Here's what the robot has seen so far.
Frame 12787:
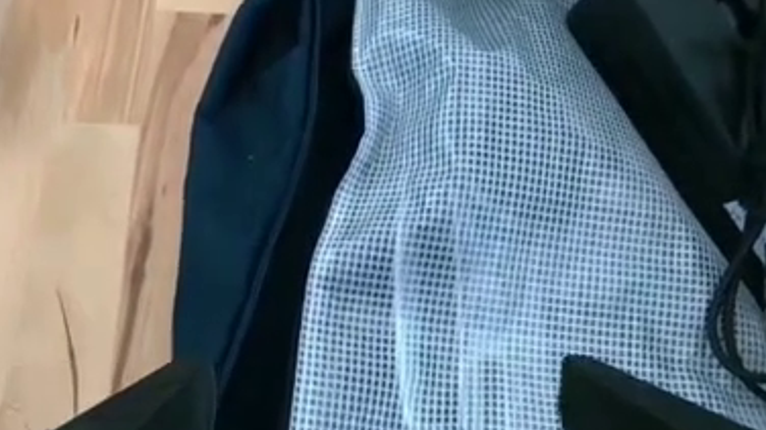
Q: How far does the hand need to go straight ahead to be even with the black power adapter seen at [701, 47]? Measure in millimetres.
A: About 187 millimeters.
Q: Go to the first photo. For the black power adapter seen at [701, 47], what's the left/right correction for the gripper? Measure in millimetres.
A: 139 millimeters right.
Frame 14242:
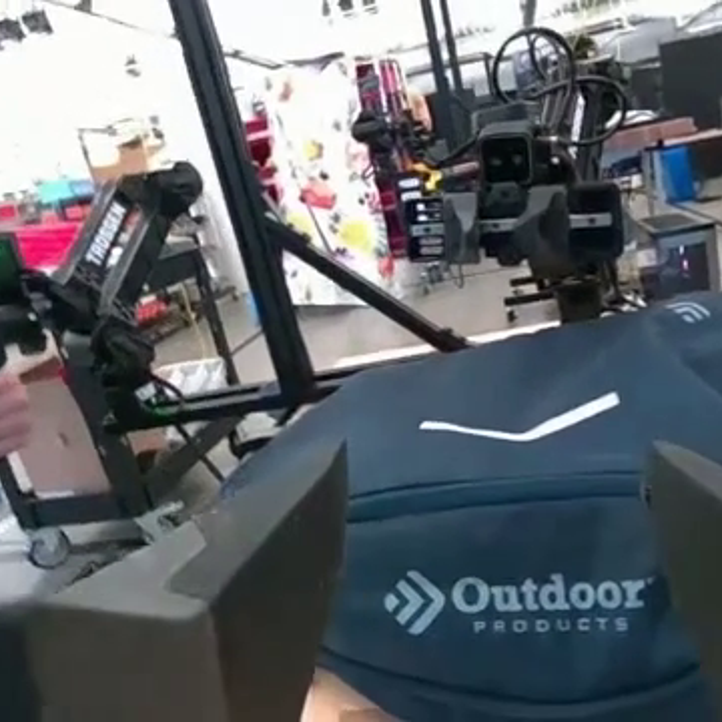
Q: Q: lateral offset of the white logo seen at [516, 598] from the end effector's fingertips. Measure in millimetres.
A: 22 millimeters right.
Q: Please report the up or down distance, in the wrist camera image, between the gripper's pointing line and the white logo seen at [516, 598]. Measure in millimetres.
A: 142 millimeters down.
